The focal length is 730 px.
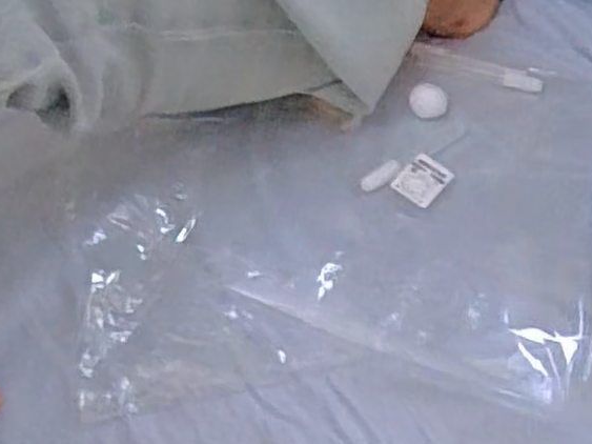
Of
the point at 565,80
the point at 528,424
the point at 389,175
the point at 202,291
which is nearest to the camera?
the point at 528,424

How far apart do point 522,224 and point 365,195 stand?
0.110 metres

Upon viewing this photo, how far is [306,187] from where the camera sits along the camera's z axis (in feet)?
1.708

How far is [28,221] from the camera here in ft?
1.567

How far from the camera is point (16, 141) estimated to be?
1.670ft

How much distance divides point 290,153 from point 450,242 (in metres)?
0.135

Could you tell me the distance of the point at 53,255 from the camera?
1.533 ft

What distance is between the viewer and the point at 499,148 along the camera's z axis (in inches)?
21.75

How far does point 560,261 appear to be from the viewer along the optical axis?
485mm

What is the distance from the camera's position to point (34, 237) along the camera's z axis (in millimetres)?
472

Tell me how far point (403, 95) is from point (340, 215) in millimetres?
127

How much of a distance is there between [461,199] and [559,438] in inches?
6.99

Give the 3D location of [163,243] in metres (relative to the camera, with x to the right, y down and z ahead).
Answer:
(-0.087, 0.014, 0.479)

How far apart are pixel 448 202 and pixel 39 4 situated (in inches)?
11.84

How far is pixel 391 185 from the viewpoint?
51.7 centimetres

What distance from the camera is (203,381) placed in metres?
0.431

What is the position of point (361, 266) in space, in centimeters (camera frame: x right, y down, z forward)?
(4.3, 3.0, 48.2)

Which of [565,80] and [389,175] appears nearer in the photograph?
[389,175]

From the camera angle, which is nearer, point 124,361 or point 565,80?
point 124,361

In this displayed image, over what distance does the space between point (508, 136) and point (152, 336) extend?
1.008ft

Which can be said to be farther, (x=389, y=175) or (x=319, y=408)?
(x=389, y=175)

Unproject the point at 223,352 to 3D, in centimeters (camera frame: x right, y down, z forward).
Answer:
(-4.4, 7.9, 43.9)

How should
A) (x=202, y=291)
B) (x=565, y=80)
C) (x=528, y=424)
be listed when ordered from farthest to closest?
(x=565, y=80) → (x=202, y=291) → (x=528, y=424)
